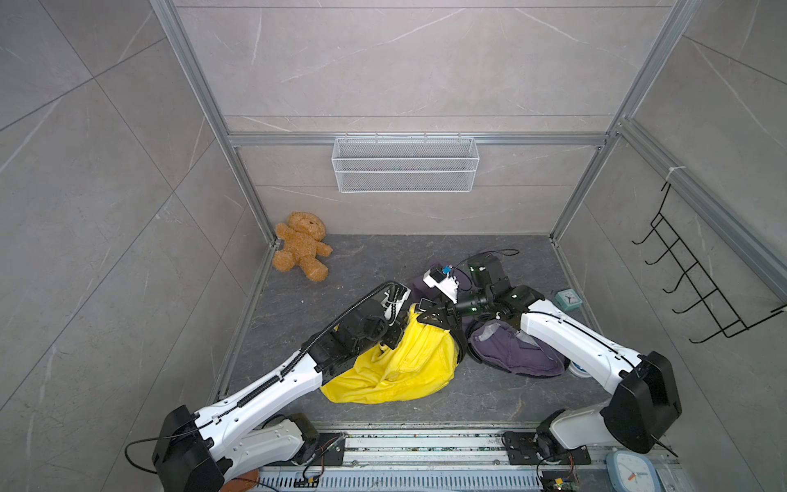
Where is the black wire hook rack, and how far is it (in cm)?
(714, 301), 65.5 cm
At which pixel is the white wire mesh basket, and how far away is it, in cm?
(352, 165), 91.0 cm
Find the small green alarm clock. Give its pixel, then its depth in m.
(567, 299), 1.012 m
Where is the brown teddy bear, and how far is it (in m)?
(301, 238), 1.097 m
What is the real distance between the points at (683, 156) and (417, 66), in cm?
69.8
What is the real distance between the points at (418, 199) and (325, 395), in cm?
73.6
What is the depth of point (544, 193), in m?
1.108
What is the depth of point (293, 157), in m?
1.000
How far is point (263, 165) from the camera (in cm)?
101.9
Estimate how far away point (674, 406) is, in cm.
44.6
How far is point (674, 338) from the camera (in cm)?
75.0
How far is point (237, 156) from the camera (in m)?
0.962
